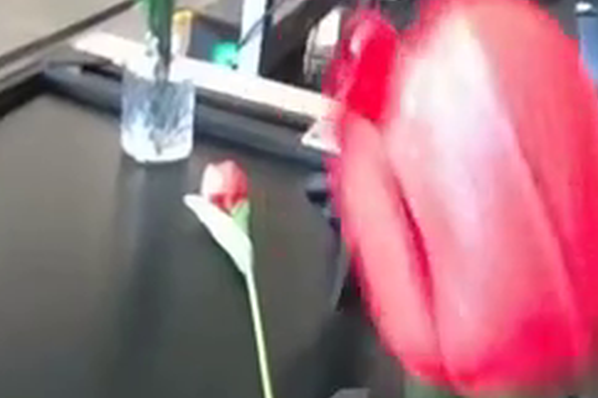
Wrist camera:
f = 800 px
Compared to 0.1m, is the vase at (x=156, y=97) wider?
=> nope
